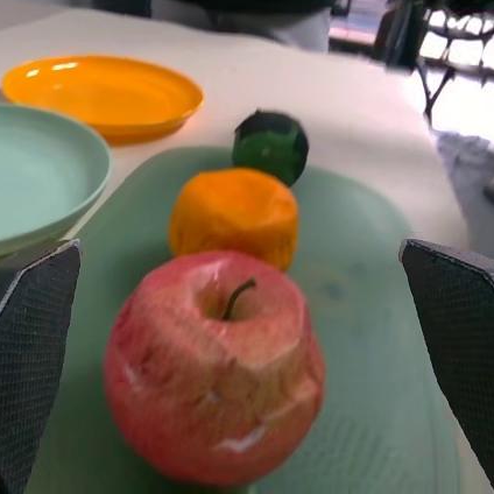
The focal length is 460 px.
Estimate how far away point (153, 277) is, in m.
0.158
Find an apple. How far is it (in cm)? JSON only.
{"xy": [213, 365], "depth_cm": 12.8}
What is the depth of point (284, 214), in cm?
22.6
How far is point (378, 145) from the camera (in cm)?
46.4
